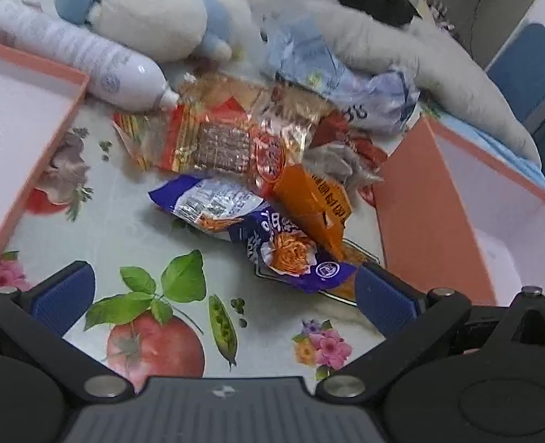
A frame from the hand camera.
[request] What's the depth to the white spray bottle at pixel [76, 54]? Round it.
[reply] 14 inches
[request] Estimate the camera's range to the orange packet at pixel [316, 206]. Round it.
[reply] 14 inches
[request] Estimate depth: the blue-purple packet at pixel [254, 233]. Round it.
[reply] 13 inches
